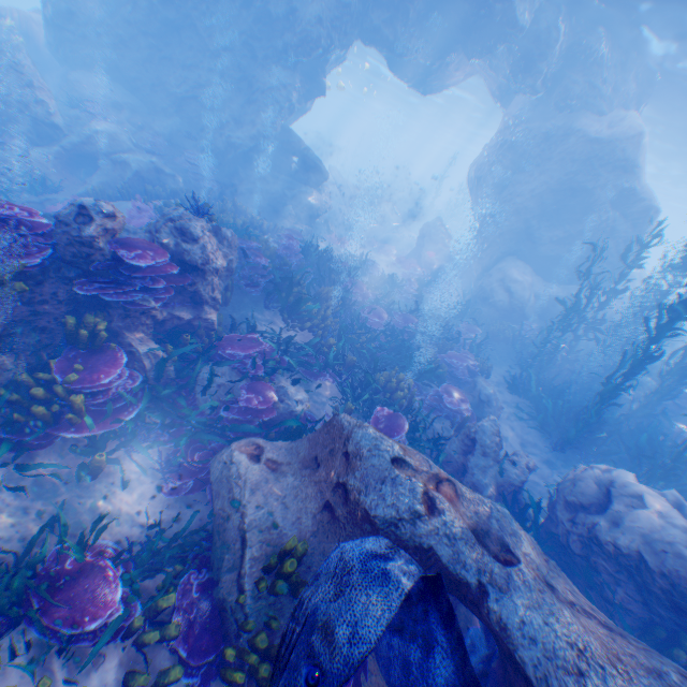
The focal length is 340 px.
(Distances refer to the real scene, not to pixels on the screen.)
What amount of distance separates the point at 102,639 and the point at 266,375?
4.42m

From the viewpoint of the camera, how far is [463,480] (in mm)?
7207

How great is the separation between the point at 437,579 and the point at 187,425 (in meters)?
4.96

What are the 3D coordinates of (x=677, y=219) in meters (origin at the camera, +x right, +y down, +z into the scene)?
(58.74, -21.78, 60.34)

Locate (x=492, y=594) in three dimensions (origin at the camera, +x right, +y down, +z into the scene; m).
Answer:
(1.68, 2.83, 3.88)

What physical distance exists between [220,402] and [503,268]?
15875mm

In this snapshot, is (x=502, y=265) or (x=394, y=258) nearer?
(x=502, y=265)

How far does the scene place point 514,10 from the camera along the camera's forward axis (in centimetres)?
1286

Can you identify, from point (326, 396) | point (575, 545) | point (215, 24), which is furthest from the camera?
point (215, 24)

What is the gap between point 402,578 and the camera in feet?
9.47

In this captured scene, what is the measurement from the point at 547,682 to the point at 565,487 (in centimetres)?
457

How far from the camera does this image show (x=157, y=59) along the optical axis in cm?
1603

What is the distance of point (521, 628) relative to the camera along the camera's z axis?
11.9 ft

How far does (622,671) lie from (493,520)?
5.61ft

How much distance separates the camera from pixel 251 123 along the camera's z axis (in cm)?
1656

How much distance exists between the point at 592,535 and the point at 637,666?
2.69m

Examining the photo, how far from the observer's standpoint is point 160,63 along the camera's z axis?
1611 centimetres

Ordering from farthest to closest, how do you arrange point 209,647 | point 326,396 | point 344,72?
1. point 344,72
2. point 326,396
3. point 209,647

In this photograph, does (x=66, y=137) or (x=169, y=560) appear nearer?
(x=169, y=560)

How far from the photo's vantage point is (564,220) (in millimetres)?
16984

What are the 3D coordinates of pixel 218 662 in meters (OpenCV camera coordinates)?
(-1.56, 3.98, 4.28)

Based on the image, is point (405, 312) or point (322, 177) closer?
point (405, 312)

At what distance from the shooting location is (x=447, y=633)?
3354 mm
